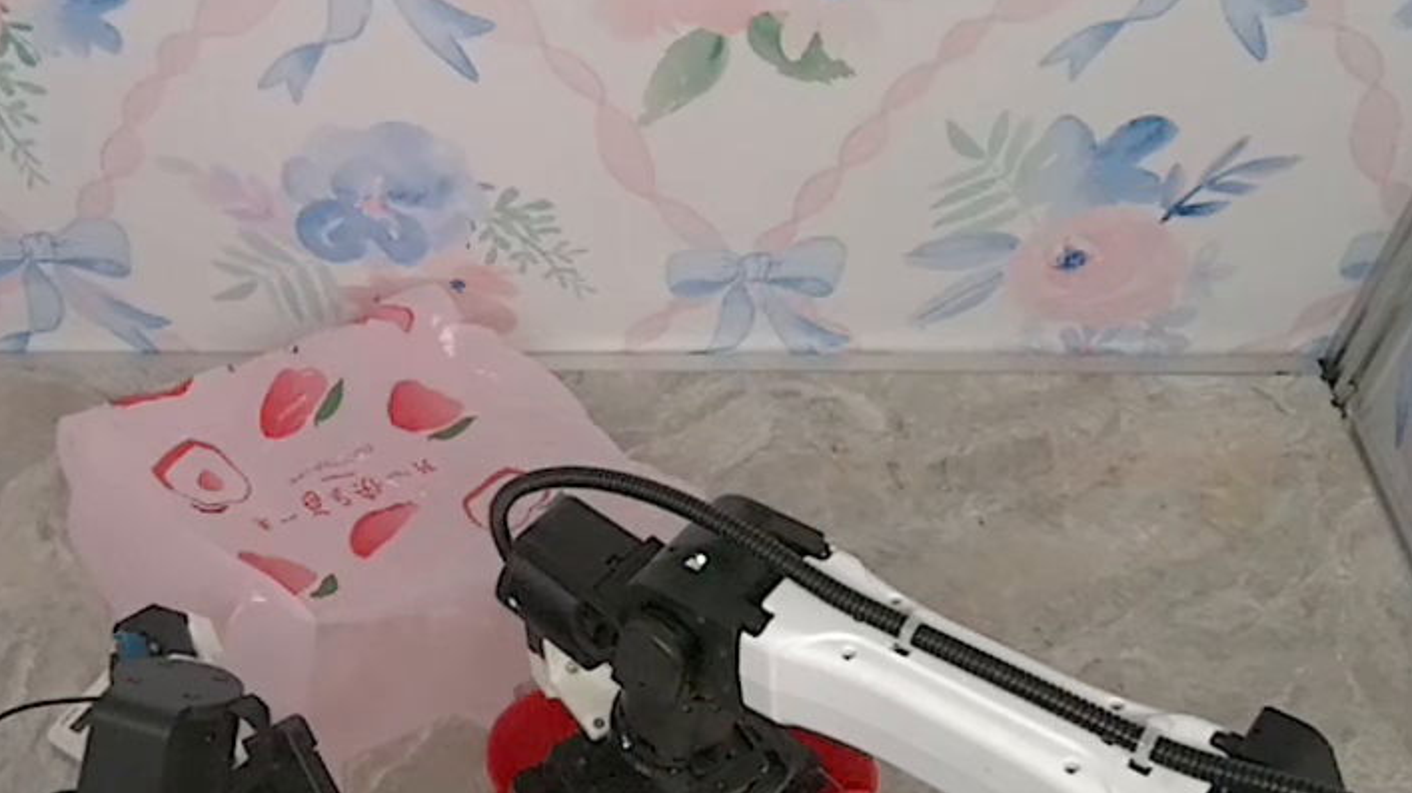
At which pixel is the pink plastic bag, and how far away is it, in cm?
(324, 506), 98.0 cm
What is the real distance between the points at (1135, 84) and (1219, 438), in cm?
30.1
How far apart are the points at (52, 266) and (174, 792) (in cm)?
71.3
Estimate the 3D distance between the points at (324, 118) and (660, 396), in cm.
34.8
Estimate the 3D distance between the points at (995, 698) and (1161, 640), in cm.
59.3
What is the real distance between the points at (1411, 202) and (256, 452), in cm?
90.5
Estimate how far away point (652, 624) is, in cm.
62.5
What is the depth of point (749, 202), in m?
1.17
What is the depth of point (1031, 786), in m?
0.54
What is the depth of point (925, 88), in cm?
109.4
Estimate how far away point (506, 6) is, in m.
1.04
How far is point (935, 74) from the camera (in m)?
1.09
